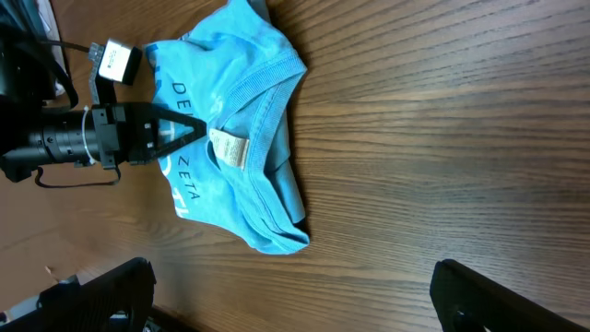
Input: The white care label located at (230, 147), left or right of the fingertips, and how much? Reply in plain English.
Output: Approximately 5.9 centimetres left.
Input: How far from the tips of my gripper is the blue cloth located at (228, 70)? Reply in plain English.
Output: Distance is 22.3 centimetres.
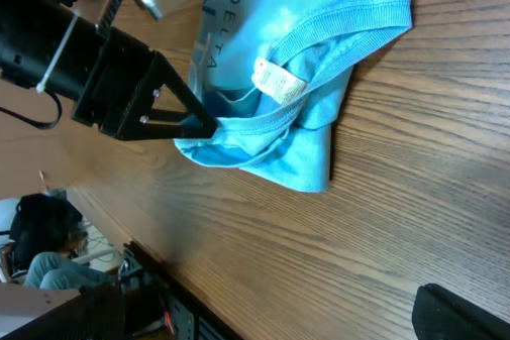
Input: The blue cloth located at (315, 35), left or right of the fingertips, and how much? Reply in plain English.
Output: Approximately 3.4 centimetres right.
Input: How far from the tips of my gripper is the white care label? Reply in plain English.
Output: Distance is 20.5 centimetres.
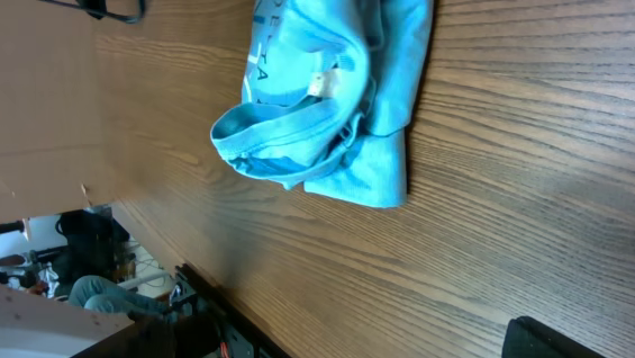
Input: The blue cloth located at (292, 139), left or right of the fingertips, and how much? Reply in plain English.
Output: Approximately 3.6 centimetres left.
